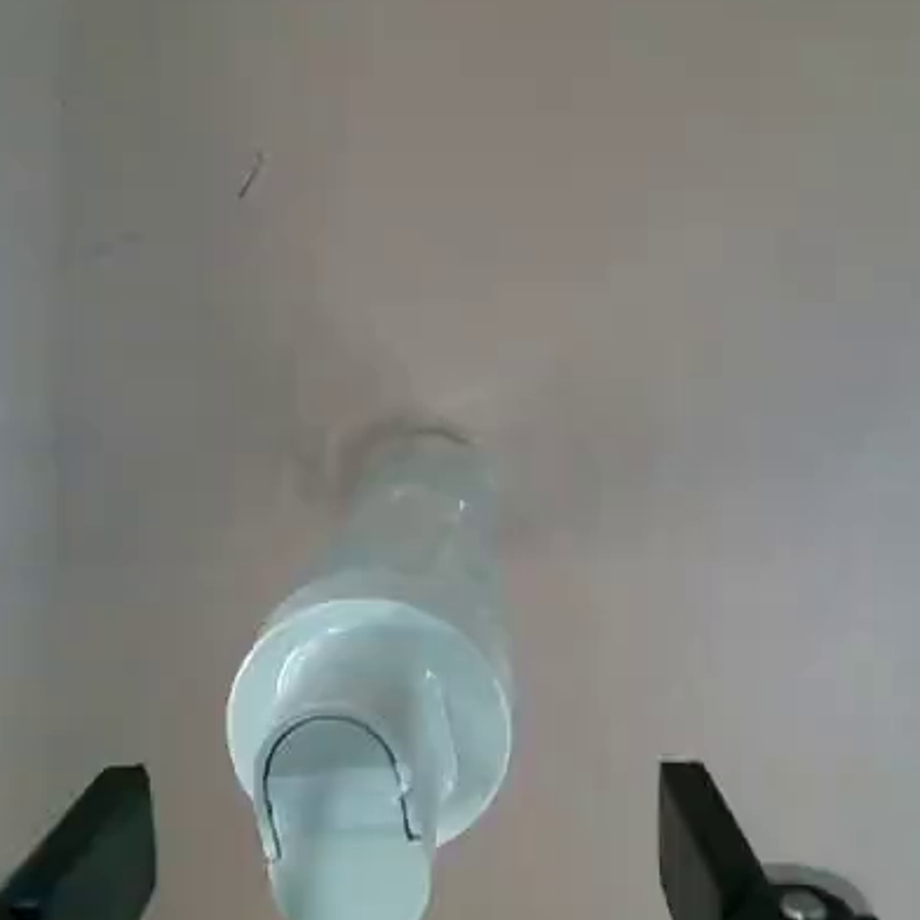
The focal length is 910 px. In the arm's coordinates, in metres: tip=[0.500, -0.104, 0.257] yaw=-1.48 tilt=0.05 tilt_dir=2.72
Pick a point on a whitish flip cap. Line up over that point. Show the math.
Whitish flip cap: pixel (350, 773)
Spot straight below the gripper: (416, 758)
Offset right in the image: about -0.011 m
Offset up in the image: about -0.001 m
Image right, in the arm's axes = (cos(yaw), sin(yaw)) = (cos(-1.48), sin(-1.48)) = (0.091, -0.996)
Image up, in the arm's axes = (-sin(yaw), cos(yaw)) = (0.996, 0.091)
Move = offset right * image right + offset up * image up = -0.011 * (0.091, -0.996) + (-0.001) * (0.996, 0.091) = (-0.002, 0.011) m
Target = tip + move = (0.500, -0.104) + (-0.002, 0.011) = (0.498, -0.093) m
Distance to move = sqrt((-0.002)^2 + 0.011^2) = 0.011 m
Lined up before the move (within 0.02 m)? 0.011 < 0.02, so yes
